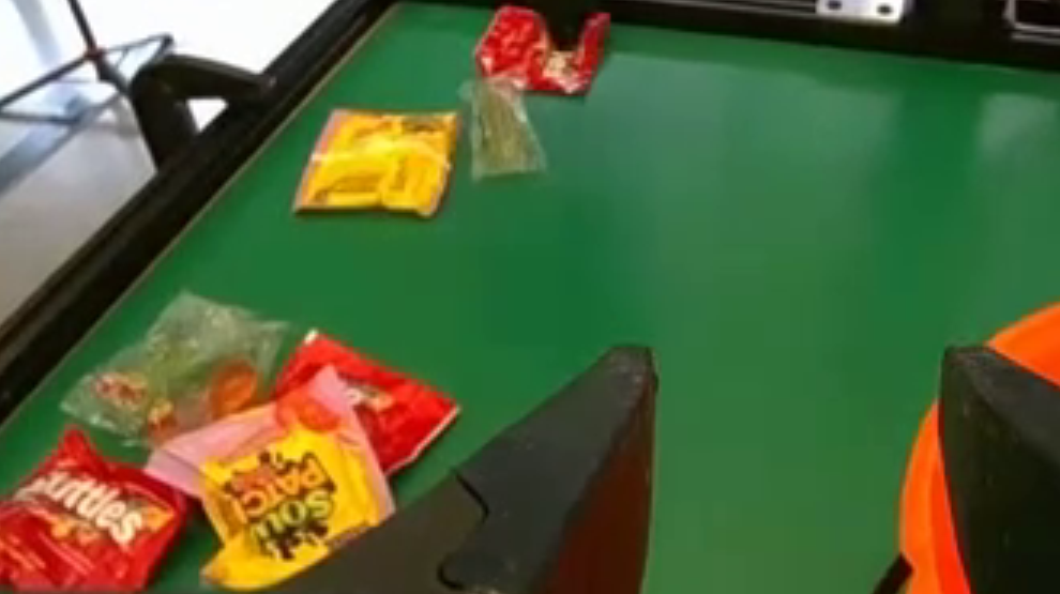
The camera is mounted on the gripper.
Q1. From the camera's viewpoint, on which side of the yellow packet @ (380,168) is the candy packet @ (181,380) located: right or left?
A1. left

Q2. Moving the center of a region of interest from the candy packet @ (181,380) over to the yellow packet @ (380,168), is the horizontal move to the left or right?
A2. right

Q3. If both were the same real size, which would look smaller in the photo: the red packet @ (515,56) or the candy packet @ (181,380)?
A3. the red packet

